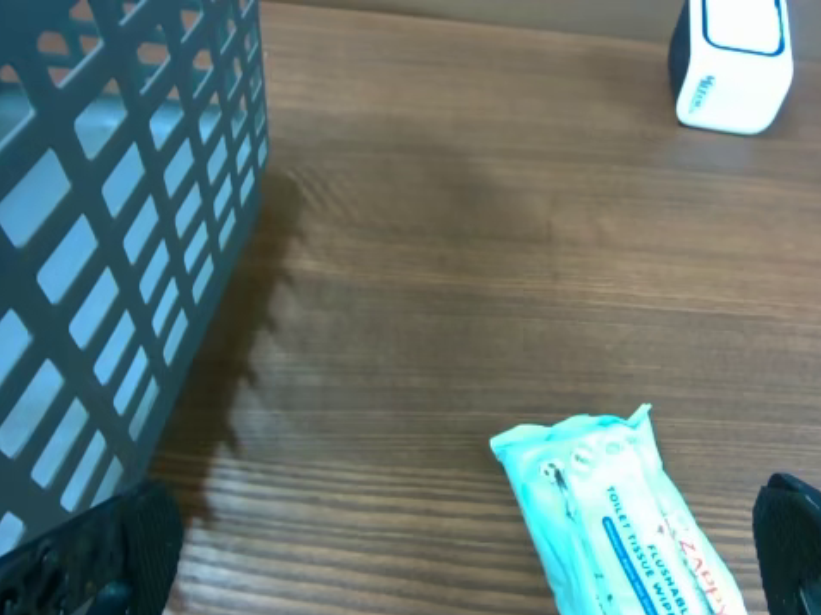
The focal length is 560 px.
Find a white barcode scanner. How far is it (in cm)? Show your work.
Position in the image: (730, 59)
Opposite edges: (668, 67), (792, 67)
Apparent size = 792 - 668 = 124 px
Physical size ≈ 10.2 cm
Distance = focal length · physical size / apparent size = 560 · 10.2 / 124 = 46.1 cm
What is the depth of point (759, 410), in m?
0.321
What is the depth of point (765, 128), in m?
0.497
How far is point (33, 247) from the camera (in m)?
0.141
